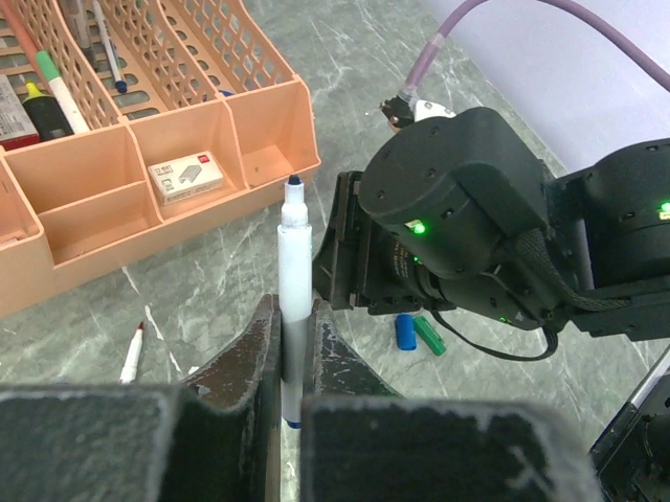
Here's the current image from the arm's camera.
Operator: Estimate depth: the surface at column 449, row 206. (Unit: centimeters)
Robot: approx. 19.2 centimeters
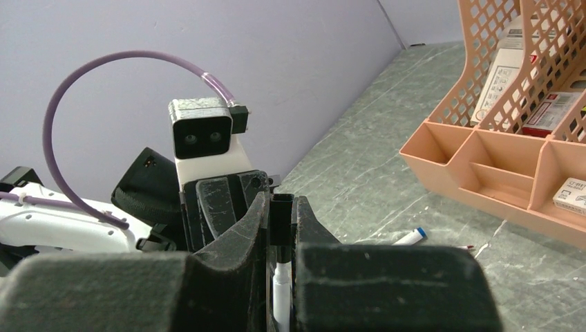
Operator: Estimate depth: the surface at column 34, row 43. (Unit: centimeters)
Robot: approx. 54.3 centimeters
